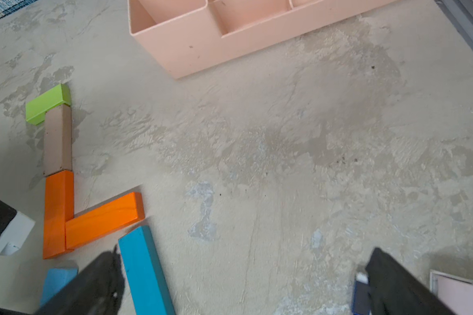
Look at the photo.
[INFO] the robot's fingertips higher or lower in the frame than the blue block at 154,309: higher
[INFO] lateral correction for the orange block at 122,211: left
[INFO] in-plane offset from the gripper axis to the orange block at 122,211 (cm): 13.5 left, then 12.9 down
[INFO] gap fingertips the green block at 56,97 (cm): 39.6
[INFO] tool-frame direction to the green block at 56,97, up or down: down
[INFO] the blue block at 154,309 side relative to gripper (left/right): left
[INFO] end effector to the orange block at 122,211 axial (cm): 16.1
